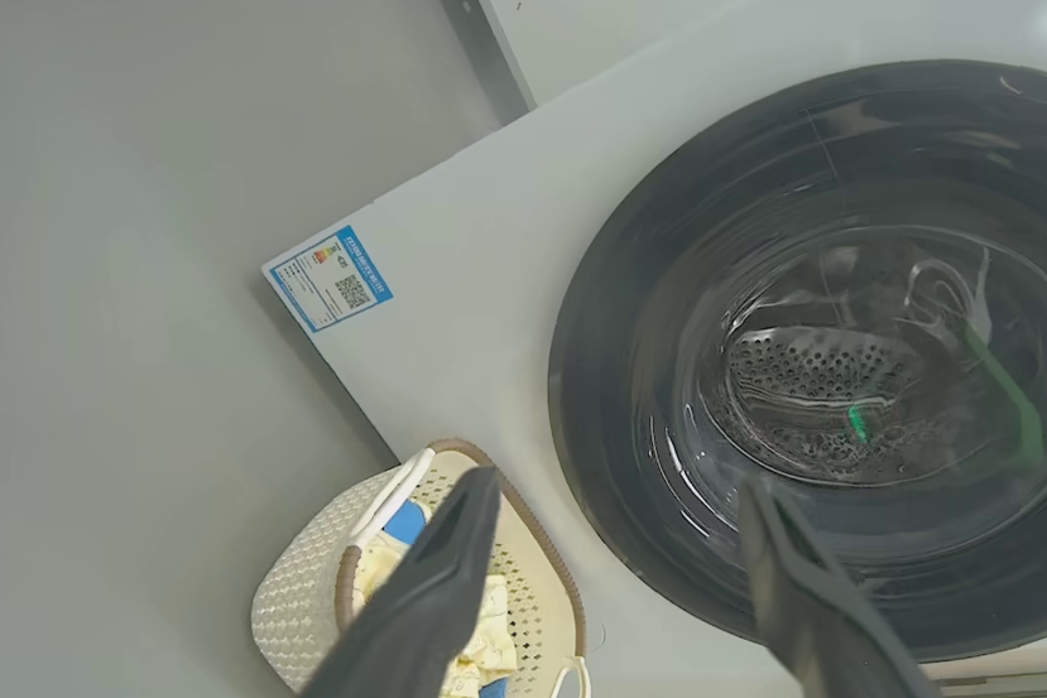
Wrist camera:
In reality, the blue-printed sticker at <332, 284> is 0.062 meters wide.
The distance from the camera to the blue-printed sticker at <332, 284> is 0.517 meters.
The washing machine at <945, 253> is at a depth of 0.411 meters.
